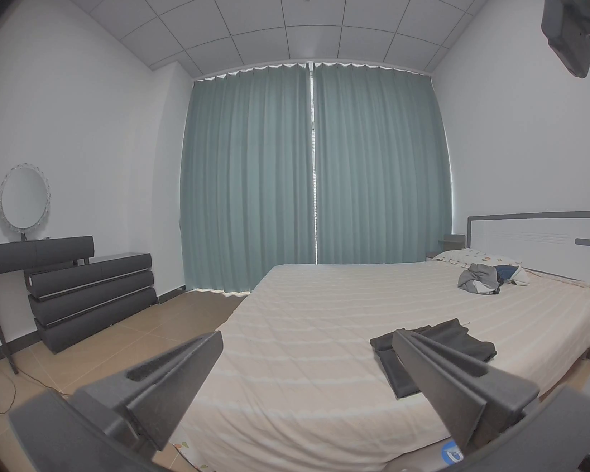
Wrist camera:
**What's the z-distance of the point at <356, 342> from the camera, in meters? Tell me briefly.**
About 0.46 m from the camera.

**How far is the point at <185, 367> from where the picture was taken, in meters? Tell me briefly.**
0.06 m from the camera.

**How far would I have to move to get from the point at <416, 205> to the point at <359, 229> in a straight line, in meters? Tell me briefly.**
Roughly 0.74 m in a straight line.

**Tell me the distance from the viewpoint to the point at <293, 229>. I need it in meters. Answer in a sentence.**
It's about 1.99 m away.

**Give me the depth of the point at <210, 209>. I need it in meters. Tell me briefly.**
Maybe 2.07 m.

